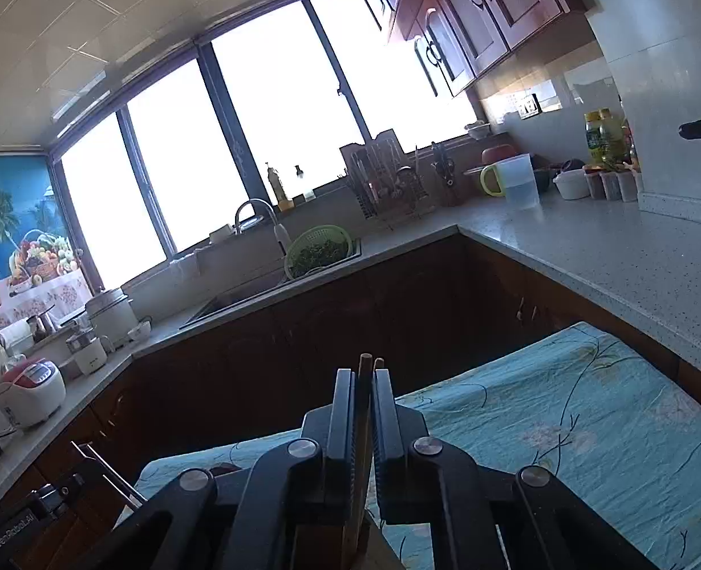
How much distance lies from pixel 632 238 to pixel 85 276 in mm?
2570

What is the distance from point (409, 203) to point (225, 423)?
119.9 cm

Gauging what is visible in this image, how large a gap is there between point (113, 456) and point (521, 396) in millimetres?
1276

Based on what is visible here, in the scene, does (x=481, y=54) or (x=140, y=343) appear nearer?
(x=481, y=54)

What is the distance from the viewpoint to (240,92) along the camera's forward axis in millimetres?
1596

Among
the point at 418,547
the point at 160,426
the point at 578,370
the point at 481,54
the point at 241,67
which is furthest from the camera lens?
the point at 241,67

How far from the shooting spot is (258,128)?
5.401 ft

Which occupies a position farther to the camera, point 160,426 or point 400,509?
point 160,426

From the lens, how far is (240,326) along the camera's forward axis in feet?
3.92

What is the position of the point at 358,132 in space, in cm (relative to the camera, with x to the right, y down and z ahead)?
(3.8, -76.7, 164.6)

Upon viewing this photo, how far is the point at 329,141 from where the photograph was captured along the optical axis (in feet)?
5.45

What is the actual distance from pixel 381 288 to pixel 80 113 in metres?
2.13

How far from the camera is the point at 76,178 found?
1.68 metres

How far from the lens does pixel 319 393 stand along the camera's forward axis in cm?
125.4

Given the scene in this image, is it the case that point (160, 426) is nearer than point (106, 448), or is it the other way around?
point (106, 448)

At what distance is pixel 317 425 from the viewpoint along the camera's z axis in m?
0.09

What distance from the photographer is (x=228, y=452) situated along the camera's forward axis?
1.533 feet

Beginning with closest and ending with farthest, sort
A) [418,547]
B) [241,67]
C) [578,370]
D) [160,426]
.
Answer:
1. [418,547]
2. [578,370]
3. [160,426]
4. [241,67]

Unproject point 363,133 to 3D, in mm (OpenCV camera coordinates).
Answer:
(62, -750, 1623)

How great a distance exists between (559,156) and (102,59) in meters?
2.24

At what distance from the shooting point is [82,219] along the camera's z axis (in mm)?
1748

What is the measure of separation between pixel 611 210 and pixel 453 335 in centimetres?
68.6

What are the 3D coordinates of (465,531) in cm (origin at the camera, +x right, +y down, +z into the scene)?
(2.1, 4.7, 5.2)
